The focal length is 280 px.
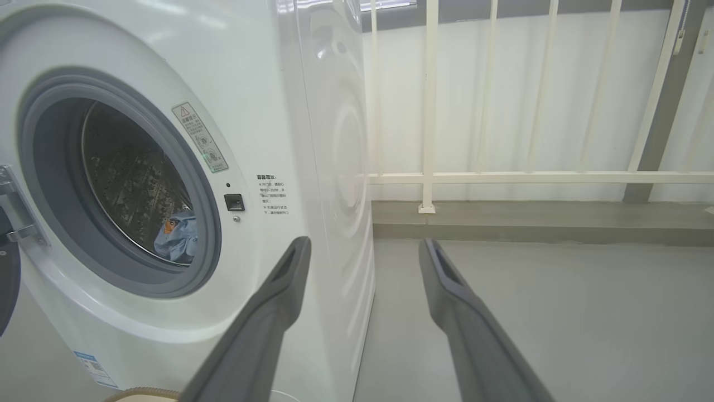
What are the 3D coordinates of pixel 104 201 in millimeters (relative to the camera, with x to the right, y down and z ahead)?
(-487, -40, 509)

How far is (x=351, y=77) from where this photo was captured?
499 millimetres

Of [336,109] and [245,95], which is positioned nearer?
[245,95]

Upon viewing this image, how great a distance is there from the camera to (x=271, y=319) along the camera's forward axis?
0.241 feet

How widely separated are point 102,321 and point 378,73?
112.2cm

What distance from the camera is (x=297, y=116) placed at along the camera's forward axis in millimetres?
285

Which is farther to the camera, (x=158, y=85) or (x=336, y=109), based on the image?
(x=336, y=109)

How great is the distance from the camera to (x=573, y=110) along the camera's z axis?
105.3 centimetres

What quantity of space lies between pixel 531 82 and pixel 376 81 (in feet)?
1.958

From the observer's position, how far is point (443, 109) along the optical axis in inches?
44.46

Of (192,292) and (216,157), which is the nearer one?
(216,157)

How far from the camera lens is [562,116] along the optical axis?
1067 millimetres

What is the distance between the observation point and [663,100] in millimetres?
972

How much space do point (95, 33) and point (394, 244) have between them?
101.9 cm

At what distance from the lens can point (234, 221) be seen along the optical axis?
353 mm

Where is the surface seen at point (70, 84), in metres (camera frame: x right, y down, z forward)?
(-0.348, -0.166, 0.311)

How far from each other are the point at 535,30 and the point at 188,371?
1443mm

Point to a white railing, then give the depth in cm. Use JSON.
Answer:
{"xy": [535, 178], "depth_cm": 113.1}
